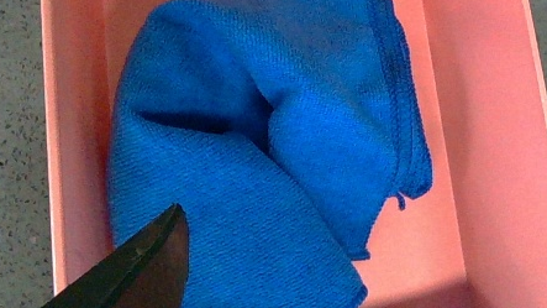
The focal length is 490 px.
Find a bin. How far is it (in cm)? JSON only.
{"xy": [490, 87], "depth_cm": 31.7}
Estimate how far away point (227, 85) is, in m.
0.282
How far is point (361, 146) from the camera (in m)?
0.285
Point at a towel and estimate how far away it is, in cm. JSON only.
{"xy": [262, 173], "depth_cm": 26.1}
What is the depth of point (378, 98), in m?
0.302
